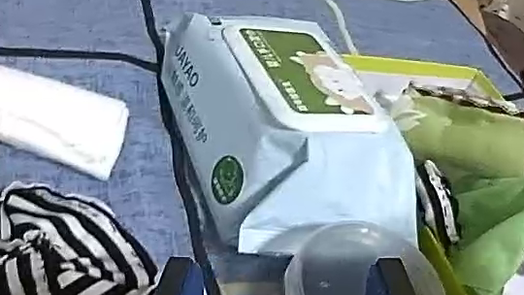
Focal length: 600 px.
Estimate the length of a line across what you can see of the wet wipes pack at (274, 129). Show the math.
True span ≈ 11.0 cm
Edge pixels: (183, 139), (389, 117)
Span in pixels = √((389 − 183)² + (139 − 117)²) = 207 px
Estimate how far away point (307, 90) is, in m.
0.293
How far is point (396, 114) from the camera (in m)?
0.388
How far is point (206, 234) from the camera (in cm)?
29.7
